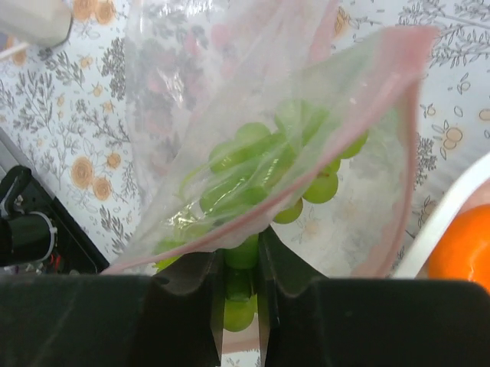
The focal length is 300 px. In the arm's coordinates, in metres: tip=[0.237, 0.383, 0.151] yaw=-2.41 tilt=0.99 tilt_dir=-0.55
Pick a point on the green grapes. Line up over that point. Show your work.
Green grapes: pixel (261, 176)
Going straight down, the gripper lands at: (242, 225)
Gap right in the image ≈ 0.019 m
Gap up in the image ≈ 0.022 m
Image right, in the arm's axes = (cos(yaw), sin(yaw)) = (cos(-2.41), sin(-2.41)) = (-0.744, -0.668)
Image up, in the arm's axes = (-sin(yaw), cos(yaw)) = (0.668, -0.744)
Move = gap right * image right + gap up * image up = 0.019 * (-0.744, -0.668) + 0.022 * (0.668, -0.744) = (0.001, -0.029) m
Goal = tip + move = (0.237, 0.383) + (0.001, -0.029) = (0.238, 0.354) m
Length of the move = sqrt(0.001^2 + (-0.029)^2) = 0.029 m
Lined up to begin with (within 0.02 m)? 0.029 >= 0.02, so no
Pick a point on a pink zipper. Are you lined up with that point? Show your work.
Pink zipper: pixel (412, 138)
Going straight down, the gripper lands at: (242, 225)
Gap right in the image ≈ 0.089 m
Gap up in the image ≈ 0.064 m
Image right, in the arm's axes = (cos(yaw), sin(yaw)) = (cos(-2.41), sin(-2.41)) = (-0.744, -0.668)
Image up, in the arm's axes = (-sin(yaw), cos(yaw)) = (0.668, -0.744)
Move = gap right * image right + gap up * image up = 0.089 * (-0.744, -0.668) + 0.064 * (0.668, -0.744) = (-0.023, -0.107) m
Goal = tip + move = (0.237, 0.383) + (-0.023, -0.107) = (0.214, 0.276) m
Length of the move = sqrt((-0.023)^2 + (-0.107)^2) = 0.109 m
Lined up (within 0.02 m)? 0.109 >= 0.02, so no
